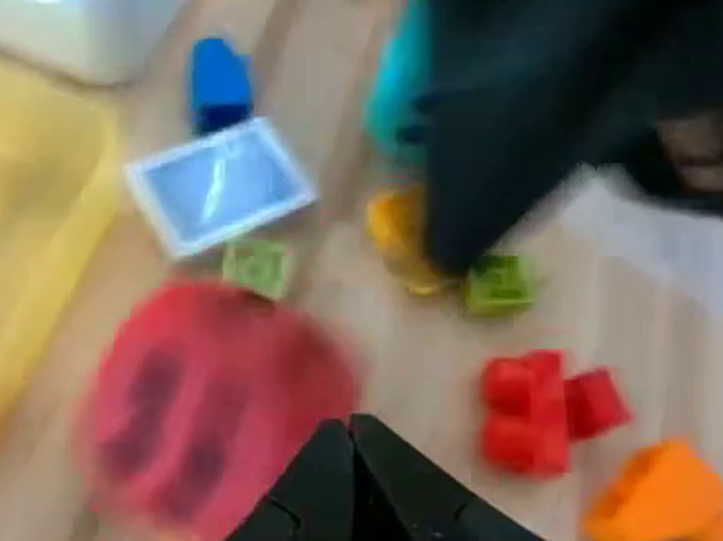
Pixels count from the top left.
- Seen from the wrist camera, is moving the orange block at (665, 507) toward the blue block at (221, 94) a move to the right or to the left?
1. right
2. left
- 2. left
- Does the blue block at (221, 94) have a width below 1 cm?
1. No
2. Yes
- 1. No
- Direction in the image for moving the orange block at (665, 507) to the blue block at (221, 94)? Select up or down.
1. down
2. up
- 2. up
